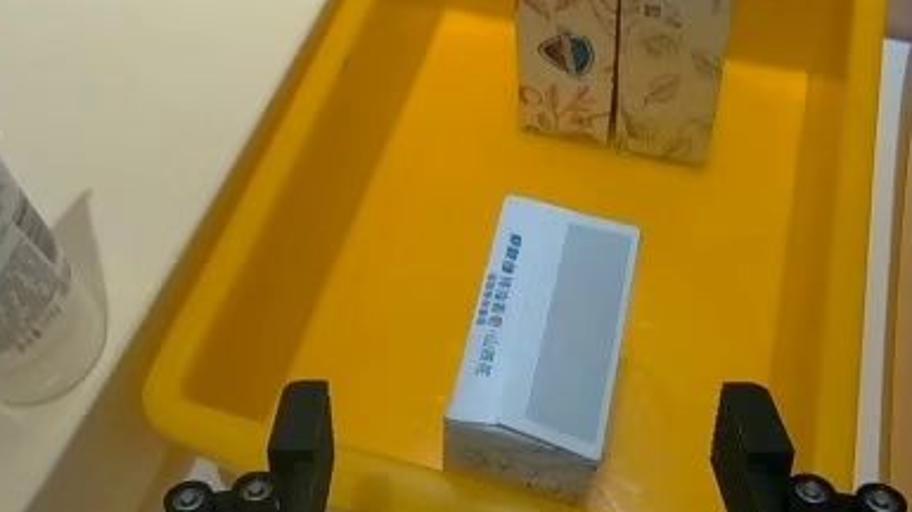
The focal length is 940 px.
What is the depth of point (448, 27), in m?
0.40
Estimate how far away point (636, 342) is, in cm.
32.2
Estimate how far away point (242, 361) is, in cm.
28.0
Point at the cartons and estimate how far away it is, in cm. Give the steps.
Location: (541, 318)
Endpoints: (512, 480), (583, 215)
Size in pixels = √((583 − 512)² + (480 − 215)²) = 274 px
Physical size ≈ 6.5 cm
Distance from the camera = focal length × physical size / size in pixels = 940 × 6.5 / 274 = 22.3 cm
